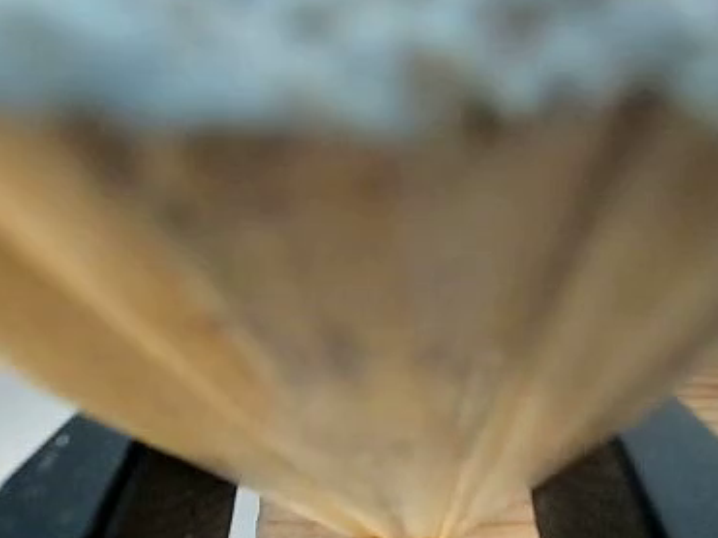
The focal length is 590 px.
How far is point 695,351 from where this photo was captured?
1.87 inches

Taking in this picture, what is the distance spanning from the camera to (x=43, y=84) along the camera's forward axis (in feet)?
0.125

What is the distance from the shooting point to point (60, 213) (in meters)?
0.040

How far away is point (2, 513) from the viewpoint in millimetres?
59

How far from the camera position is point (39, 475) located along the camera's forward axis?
0.063 metres

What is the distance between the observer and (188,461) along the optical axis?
0.233ft

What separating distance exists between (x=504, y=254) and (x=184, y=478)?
0.161 ft

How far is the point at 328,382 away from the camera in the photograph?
0.179 feet

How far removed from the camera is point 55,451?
65 mm

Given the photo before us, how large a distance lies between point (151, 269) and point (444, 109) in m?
0.024

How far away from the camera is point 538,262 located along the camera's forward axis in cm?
4.4

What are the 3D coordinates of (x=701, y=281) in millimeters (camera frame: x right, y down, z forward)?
(25, 1, 41)

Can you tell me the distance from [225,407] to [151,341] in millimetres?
11

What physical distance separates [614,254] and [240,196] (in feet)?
0.089

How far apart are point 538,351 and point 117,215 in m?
0.035

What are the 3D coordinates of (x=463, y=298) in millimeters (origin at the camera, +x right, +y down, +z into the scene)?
(8, 2, 46)

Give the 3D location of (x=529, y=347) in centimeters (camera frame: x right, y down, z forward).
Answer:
(1.5, 0.7, 5.0)
